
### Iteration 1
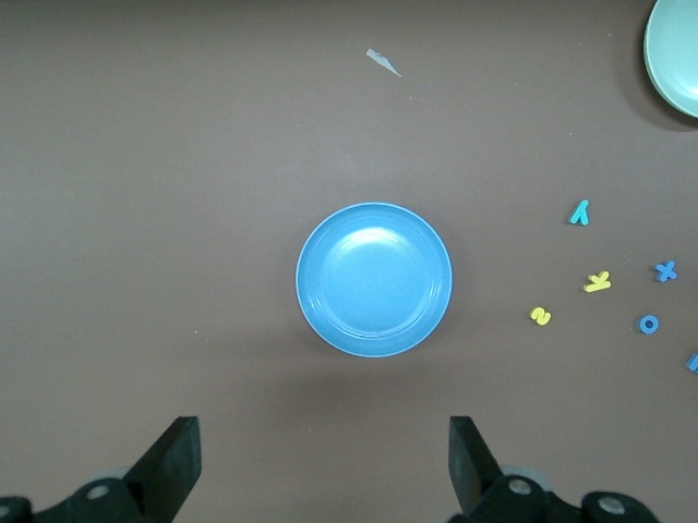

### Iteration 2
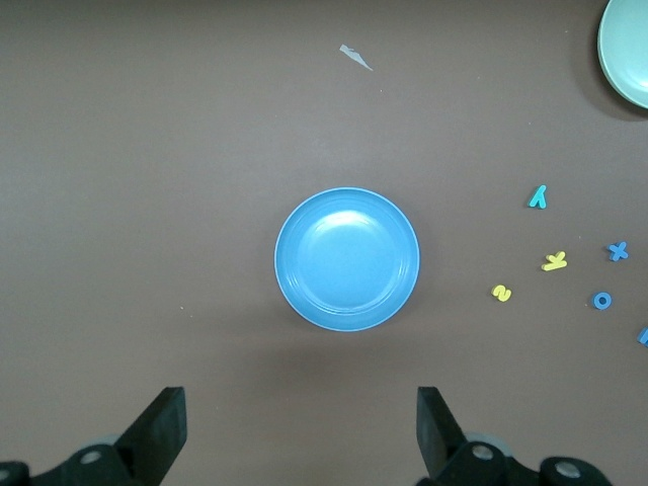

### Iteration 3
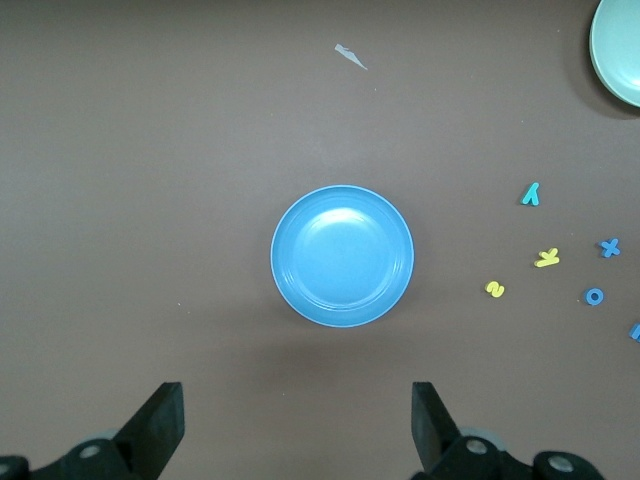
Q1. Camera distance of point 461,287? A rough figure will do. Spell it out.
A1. Five hundred sixty-three millimetres.

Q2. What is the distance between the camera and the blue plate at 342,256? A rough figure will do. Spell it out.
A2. Five hundred fifty-two millimetres.

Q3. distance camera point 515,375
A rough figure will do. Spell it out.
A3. Five hundred seventy-two millimetres.

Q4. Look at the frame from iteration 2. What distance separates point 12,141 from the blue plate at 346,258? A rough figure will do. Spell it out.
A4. Four hundred ninety-four millimetres.

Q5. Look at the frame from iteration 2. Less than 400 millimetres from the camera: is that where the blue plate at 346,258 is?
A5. No.

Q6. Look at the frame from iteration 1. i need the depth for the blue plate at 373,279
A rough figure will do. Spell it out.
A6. Five hundred fifty-two millimetres.

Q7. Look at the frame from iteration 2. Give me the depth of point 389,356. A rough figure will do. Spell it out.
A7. Five hundred sixty-eight millimetres.

